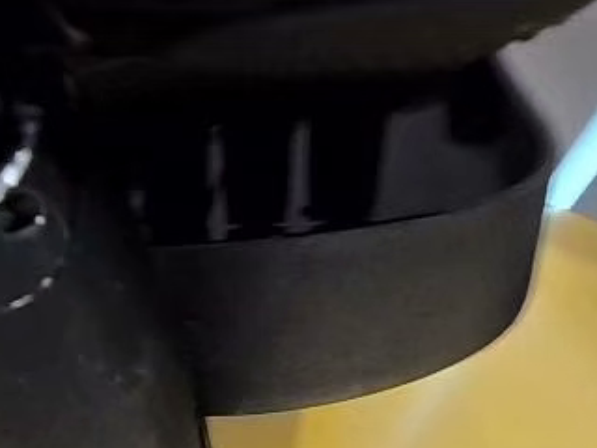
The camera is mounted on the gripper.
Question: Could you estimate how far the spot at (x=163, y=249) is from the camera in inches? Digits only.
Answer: 2.9

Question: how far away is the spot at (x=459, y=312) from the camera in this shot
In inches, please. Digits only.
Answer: 3.3

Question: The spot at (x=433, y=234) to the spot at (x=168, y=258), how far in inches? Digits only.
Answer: 1.4

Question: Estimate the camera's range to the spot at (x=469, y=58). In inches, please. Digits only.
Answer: 2.7

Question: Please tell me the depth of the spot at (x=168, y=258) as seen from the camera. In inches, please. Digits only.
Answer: 2.9

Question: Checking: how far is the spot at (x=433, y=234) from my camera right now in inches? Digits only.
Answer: 3.1

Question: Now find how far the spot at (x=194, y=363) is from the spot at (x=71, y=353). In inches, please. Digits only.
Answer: 0.9

